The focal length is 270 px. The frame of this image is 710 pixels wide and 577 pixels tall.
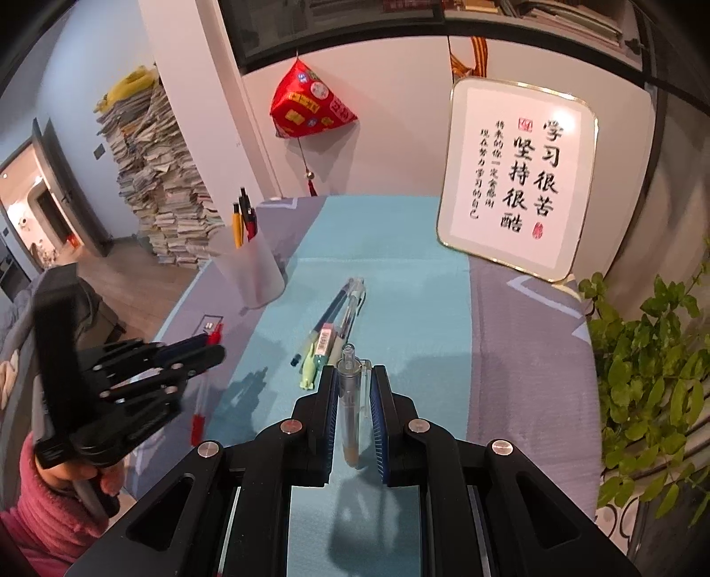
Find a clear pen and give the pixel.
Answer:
[347,400]

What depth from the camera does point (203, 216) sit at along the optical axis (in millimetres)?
1049

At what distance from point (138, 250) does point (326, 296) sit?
2.43 m

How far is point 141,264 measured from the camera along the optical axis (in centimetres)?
164.9

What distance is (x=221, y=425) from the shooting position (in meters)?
0.25

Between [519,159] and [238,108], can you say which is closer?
[519,159]

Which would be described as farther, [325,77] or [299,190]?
[299,190]

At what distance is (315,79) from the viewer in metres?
0.45

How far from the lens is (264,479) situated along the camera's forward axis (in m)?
0.06

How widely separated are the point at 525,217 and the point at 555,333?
0.475 feet

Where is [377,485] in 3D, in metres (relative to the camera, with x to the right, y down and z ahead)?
(0.021, 0.152, 0.192)

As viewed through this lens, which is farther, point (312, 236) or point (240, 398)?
point (312, 236)

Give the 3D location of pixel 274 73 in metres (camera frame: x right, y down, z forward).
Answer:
(-0.195, -0.576, 0.484)

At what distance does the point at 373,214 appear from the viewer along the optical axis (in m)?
0.44

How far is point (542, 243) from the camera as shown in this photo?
0.28 metres

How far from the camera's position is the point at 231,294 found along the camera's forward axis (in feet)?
1.24

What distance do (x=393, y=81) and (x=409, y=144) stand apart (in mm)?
165

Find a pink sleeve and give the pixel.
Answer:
(40, 524)

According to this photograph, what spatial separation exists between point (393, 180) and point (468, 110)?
16.12 inches
